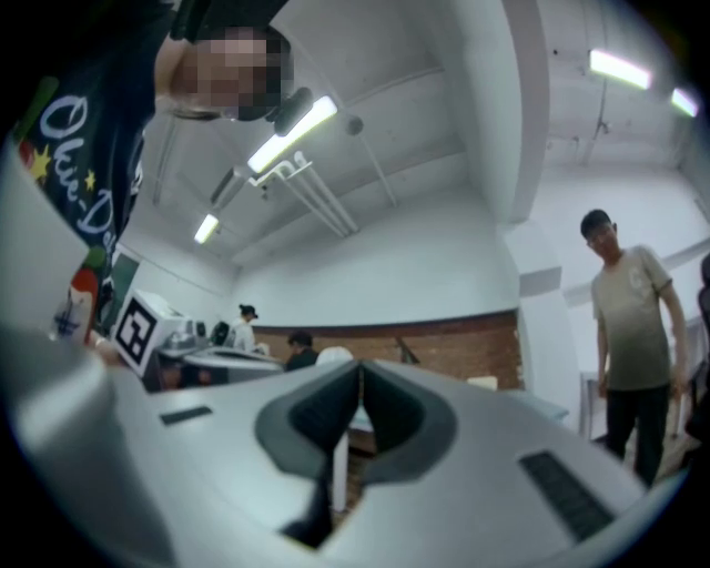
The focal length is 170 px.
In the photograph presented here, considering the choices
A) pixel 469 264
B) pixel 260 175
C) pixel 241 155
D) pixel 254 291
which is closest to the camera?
pixel 469 264

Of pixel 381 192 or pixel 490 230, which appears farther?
pixel 381 192

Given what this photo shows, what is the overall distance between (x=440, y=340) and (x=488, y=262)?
2.825 feet

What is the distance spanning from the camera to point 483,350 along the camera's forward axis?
1165mm

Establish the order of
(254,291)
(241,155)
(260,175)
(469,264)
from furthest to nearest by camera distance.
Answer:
(254,291), (260,175), (241,155), (469,264)

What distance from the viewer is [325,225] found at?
2.899 meters

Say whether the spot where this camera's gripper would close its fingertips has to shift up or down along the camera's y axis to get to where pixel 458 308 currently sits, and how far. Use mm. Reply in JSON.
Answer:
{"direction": "down", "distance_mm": 233}

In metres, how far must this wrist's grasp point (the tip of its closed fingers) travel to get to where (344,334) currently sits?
1.937

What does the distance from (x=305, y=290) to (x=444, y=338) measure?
1938 mm

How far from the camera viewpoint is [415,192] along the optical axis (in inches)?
86.26

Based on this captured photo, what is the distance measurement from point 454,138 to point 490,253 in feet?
5.000

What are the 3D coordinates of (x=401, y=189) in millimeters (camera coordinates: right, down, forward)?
(611, -1229, 2168)

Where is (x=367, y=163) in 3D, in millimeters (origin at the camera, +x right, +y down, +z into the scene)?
(135, -1513, 1999)

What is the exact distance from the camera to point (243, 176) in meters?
1.710

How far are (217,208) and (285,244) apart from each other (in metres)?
1.538

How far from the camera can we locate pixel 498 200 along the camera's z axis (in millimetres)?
1250

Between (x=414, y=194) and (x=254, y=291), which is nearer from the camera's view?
(x=414, y=194)

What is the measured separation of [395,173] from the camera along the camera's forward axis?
196.8 cm

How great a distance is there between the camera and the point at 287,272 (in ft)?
9.615

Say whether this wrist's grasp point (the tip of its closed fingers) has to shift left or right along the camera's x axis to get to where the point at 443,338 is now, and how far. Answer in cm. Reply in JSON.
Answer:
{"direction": "right", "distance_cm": 79.1}

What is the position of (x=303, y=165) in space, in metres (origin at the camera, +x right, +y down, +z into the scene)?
(-0.615, -1.252, 1.649)

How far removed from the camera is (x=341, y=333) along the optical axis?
1.955 m

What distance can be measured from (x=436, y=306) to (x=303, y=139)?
2.447 metres

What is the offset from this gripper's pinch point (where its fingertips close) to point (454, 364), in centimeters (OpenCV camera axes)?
(84.3, 71.1, 112.8)

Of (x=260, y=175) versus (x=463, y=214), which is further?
(x=260, y=175)

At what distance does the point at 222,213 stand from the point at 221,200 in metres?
0.919

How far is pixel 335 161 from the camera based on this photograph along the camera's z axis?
6.516 feet
